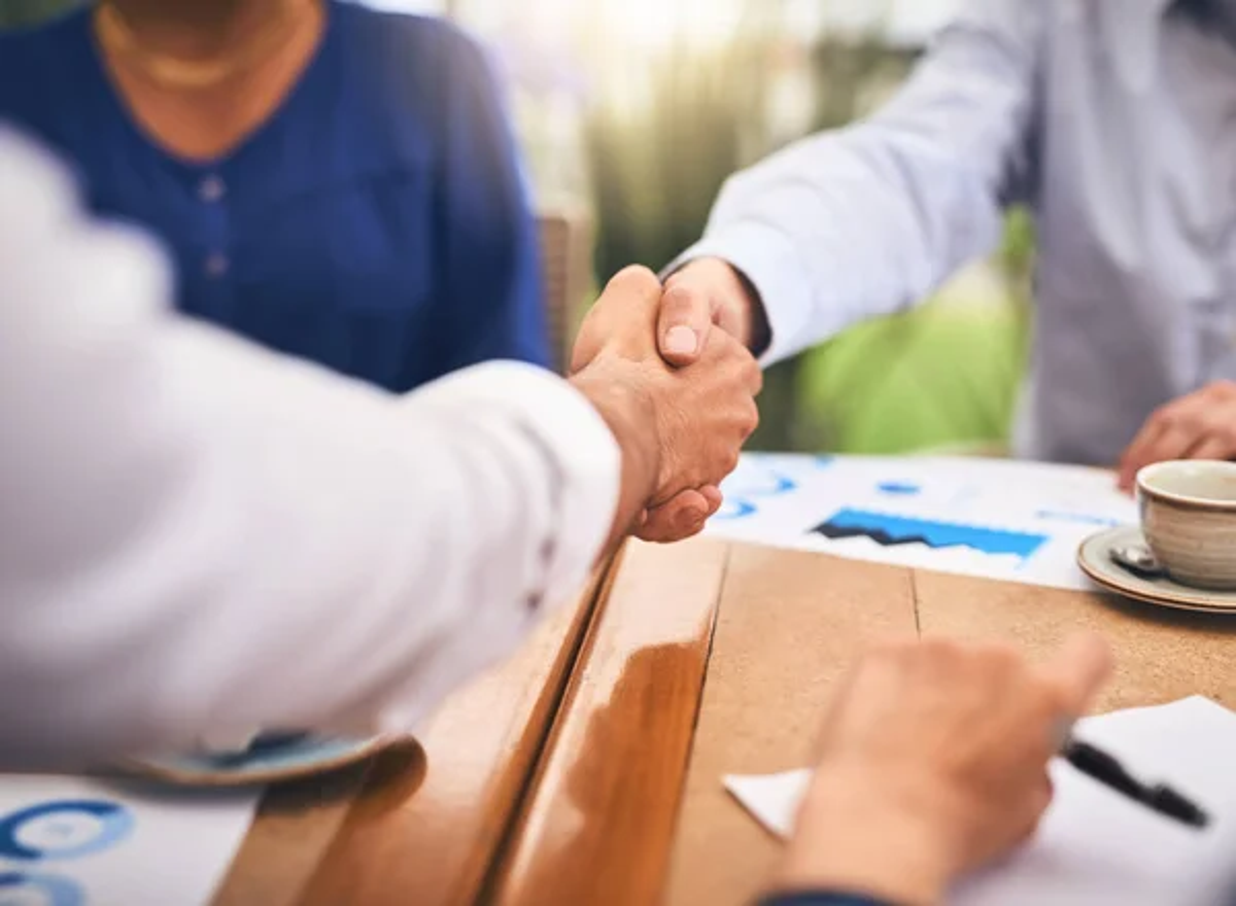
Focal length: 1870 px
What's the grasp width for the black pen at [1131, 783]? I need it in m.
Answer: 0.008m
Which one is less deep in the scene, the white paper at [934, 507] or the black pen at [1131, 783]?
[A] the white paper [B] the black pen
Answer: B
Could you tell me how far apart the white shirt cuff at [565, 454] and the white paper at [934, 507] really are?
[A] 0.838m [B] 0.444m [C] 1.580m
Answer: B
